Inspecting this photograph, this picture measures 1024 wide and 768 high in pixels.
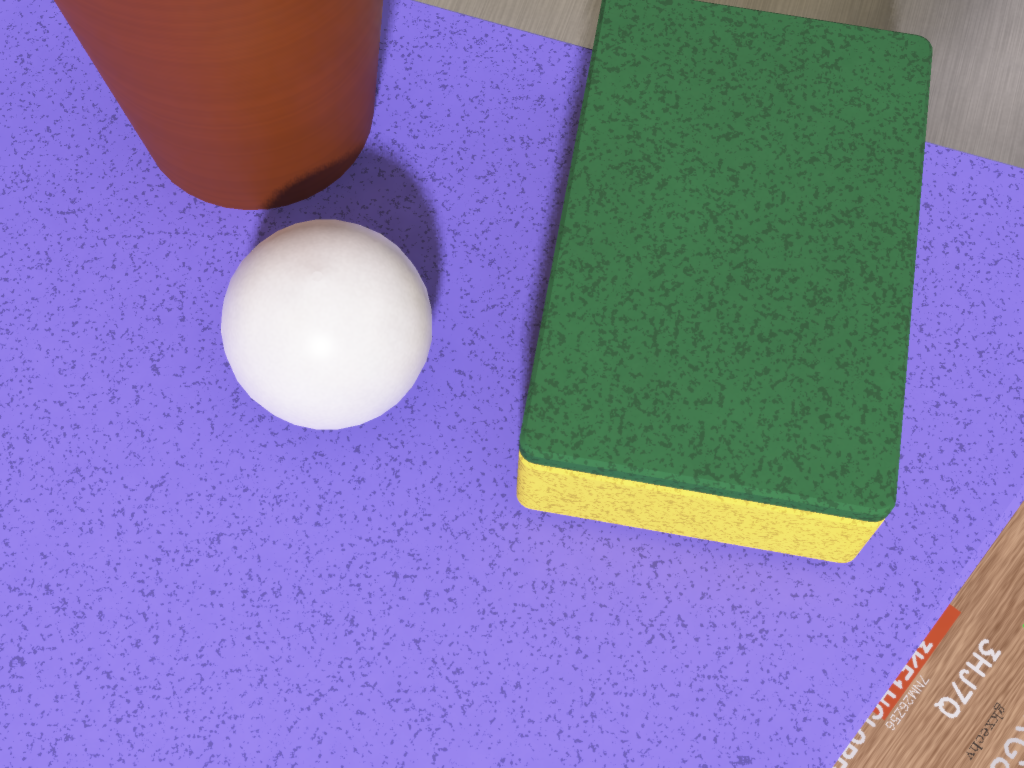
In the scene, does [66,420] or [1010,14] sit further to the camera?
[1010,14]

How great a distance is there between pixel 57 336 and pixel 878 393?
17.5 centimetres

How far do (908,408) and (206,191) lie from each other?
0.16 meters

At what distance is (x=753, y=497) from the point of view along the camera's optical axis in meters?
0.29

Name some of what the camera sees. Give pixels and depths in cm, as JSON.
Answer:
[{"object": "sponge", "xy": [732, 280], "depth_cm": 30.1}]

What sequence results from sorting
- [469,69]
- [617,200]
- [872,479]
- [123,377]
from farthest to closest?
[469,69] → [123,377] → [617,200] → [872,479]

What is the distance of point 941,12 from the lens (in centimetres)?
36.9

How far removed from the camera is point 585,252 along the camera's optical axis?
0.30 m

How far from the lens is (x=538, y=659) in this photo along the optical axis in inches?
12.02

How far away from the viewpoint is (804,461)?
0.29m

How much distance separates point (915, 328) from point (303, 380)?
0.450 feet

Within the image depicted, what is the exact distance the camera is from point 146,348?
13.02 inches

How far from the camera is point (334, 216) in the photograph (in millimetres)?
345

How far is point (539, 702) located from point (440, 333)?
8.4cm

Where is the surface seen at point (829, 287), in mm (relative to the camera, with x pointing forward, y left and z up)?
(301, -63, 19)

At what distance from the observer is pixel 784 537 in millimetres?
304

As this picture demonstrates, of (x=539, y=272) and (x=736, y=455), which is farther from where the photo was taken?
(x=539, y=272)

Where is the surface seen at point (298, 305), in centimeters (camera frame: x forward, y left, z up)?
(28.9, 4.1, 1.5)
